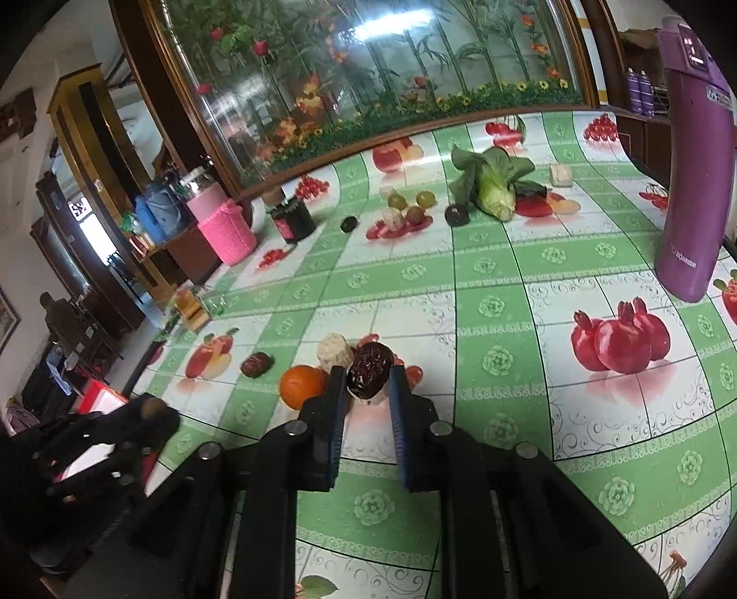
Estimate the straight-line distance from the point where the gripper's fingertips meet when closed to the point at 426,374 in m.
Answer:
0.07

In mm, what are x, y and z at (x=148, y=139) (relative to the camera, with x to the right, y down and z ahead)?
(-3340, -2526, 2835)

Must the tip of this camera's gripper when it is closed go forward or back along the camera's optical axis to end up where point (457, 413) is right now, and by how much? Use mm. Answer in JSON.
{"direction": "forward", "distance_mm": 23}

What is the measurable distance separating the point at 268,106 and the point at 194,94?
17.93 inches

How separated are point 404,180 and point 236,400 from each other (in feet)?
1.33

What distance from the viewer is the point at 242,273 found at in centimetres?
42.9

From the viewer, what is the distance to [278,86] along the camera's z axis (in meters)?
0.95

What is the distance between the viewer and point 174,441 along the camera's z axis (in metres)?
0.21

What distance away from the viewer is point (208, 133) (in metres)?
1.08

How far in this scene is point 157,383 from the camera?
0.29m

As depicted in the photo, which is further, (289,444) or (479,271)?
(479,271)

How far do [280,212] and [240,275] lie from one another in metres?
0.12

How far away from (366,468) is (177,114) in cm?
183.9

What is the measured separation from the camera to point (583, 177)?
0.29m

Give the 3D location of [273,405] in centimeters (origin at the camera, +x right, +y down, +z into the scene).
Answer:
(-7.2, 8.0, 20.6)

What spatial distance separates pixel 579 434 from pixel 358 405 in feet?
0.46

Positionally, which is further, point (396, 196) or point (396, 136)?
point (396, 136)

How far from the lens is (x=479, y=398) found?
0.15m

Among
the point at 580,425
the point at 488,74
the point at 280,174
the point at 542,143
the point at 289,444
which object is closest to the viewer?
the point at 289,444

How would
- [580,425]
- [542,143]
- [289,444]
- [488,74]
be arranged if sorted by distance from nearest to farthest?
[289,444]
[580,425]
[542,143]
[488,74]

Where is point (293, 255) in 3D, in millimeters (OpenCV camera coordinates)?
(-103, -69, 394)

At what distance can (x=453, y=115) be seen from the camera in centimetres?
93.3

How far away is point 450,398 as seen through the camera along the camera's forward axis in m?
0.16

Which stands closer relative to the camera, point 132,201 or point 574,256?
point 574,256

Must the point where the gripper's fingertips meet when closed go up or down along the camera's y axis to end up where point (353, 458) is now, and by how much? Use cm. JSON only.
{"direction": "down", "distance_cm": 5.7}

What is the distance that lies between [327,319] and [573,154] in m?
0.46

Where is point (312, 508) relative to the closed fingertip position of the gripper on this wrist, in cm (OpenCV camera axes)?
(-3.3, 8.5, 0.5)
